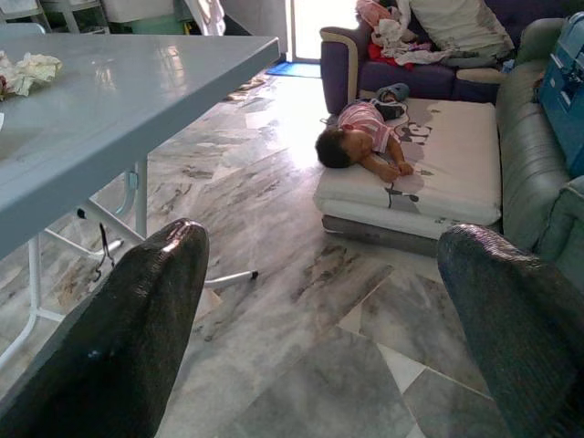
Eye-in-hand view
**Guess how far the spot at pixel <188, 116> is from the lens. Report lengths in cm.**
Approximately 54.4 centimeters.

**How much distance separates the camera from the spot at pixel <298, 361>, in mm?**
Approximately 995 millimeters.

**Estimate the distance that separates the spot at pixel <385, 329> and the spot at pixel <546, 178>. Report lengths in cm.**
Approximately 56.4 centimeters.

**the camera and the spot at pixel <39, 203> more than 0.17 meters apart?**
Yes.

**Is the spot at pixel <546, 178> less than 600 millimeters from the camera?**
No.

